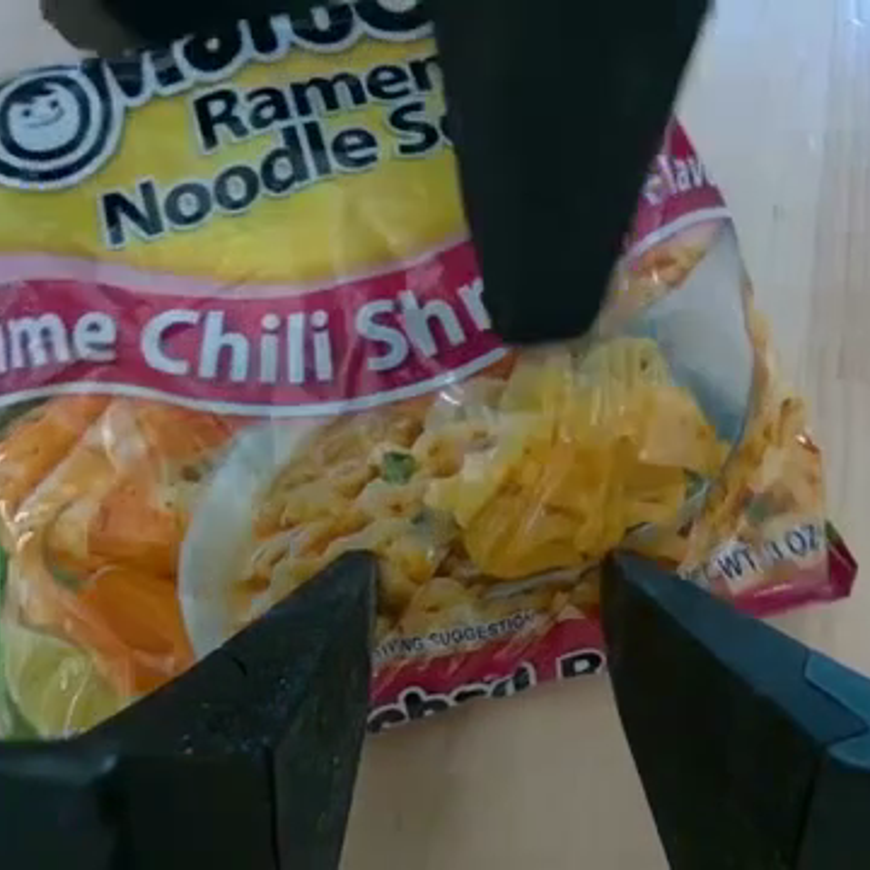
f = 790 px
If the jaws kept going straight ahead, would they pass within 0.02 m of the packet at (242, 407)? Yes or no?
No.
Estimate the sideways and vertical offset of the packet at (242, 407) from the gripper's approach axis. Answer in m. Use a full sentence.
Aligning the claw with the packet at (242, 407) in the tool frame takes 0.034 m to the left and 0.023 m up.
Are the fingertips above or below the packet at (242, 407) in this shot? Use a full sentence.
In the shot, the fingertips are below the packet at (242, 407).
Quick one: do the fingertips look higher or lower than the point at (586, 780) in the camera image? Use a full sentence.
In the camera image, the fingertips appear higher than the point at (586, 780).
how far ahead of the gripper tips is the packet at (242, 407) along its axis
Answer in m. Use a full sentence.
Ignoring sideways offset, the packet at (242, 407) is ahead of the fingertips along the gripper's pointing direction by 0.007 m.
